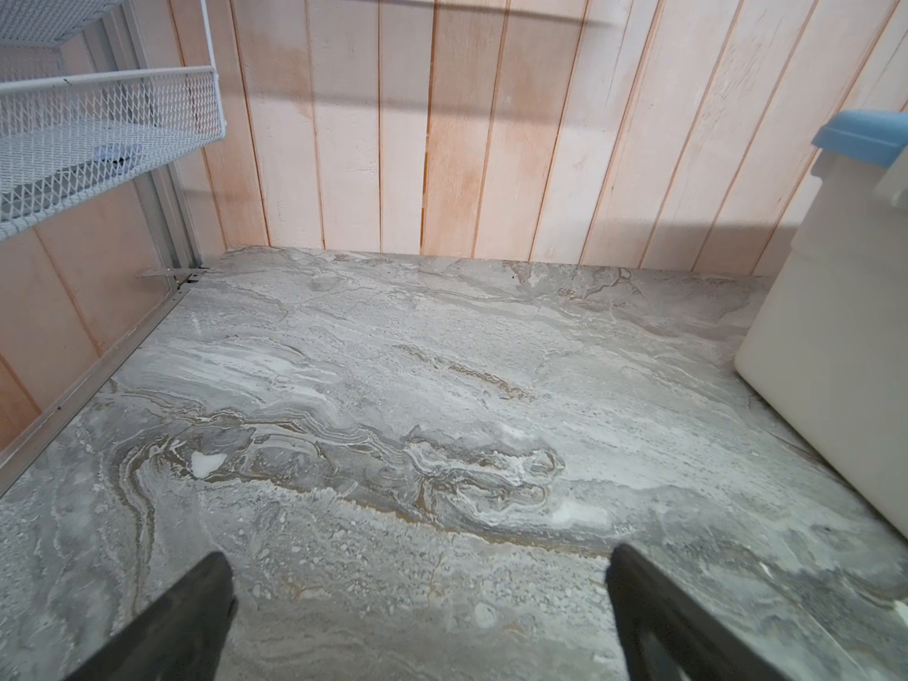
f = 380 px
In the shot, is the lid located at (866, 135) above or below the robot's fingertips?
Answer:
Above
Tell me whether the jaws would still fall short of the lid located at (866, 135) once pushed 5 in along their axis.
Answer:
Yep
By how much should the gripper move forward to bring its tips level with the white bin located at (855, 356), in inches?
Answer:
Approximately 5.8 in
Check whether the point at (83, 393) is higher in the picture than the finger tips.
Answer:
Yep
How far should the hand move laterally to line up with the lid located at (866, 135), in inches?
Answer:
Right: 10.1 in
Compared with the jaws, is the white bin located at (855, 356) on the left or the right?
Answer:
Right
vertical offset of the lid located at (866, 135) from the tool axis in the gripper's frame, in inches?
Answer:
Up: 3.7 in
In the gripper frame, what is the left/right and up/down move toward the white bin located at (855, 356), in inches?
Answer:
Right: 10.9 in, down: 0.8 in
